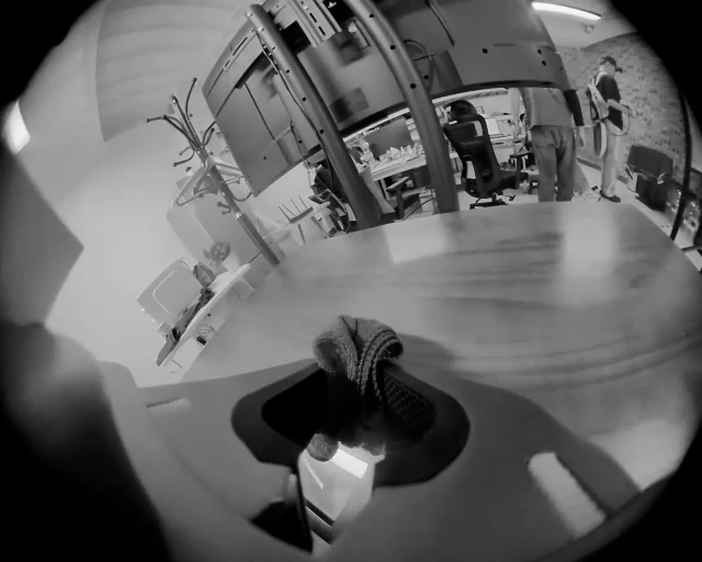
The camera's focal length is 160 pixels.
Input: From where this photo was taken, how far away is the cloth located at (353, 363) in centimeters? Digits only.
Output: 8.6
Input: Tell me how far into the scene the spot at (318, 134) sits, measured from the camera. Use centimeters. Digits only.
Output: 30.0
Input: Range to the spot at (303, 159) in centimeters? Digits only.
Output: 46.7
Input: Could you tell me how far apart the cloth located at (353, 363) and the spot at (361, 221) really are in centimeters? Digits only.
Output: 39.7
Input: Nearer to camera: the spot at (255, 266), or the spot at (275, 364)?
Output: spot at (275, 364)
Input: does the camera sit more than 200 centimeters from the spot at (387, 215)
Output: No.
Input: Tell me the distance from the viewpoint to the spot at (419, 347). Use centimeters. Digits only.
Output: 14.4
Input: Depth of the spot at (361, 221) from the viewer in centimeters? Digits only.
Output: 42.6
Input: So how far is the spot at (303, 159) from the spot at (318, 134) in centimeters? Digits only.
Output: 20.1
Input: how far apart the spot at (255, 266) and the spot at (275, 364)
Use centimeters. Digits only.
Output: 132.0
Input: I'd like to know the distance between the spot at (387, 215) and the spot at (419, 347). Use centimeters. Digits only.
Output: 120.7
